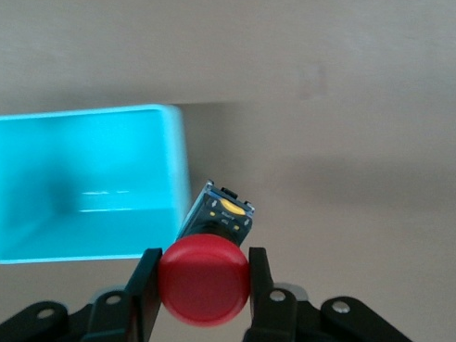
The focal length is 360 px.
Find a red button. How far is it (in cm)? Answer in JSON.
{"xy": [203, 268], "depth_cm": 14.2}
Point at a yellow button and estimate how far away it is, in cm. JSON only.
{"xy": [228, 205], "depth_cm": 19.2}
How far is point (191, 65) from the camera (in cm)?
29.7
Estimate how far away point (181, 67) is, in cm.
29.8
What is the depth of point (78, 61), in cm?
30.0
